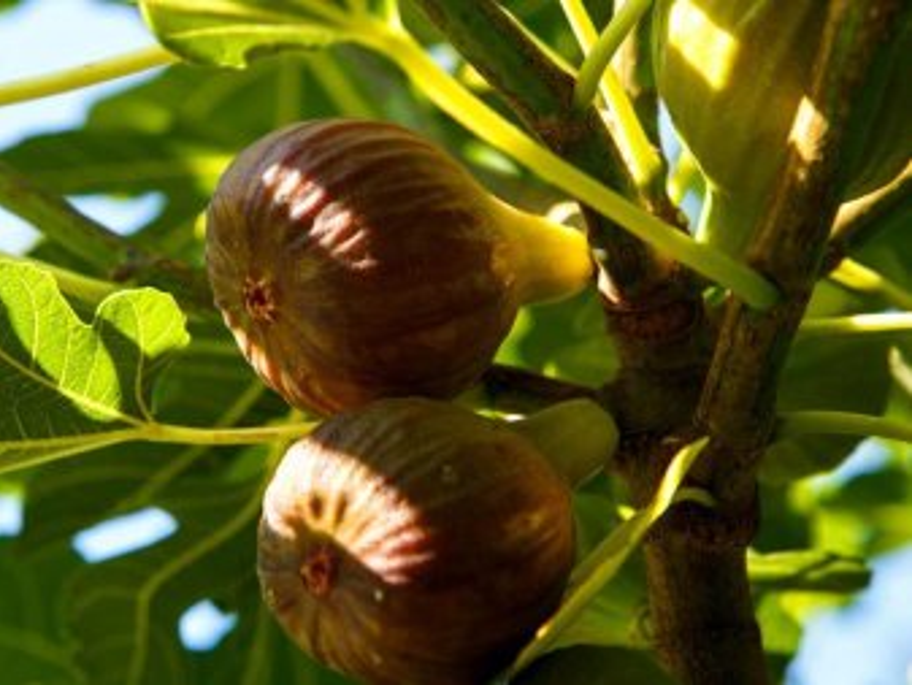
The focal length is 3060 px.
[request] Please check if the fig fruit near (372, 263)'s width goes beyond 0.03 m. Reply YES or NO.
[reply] YES.
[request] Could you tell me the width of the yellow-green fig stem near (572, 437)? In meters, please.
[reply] About 0.013 m across.
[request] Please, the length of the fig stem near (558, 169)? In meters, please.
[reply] 0.074 m, roughly.
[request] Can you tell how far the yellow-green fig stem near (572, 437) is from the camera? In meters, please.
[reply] 0.496 m.
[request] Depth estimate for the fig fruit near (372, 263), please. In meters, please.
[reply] The fig fruit near (372, 263) sits about 0.474 m away.
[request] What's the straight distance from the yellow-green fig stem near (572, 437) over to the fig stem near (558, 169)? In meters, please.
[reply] Somewhere around 0.059 m.
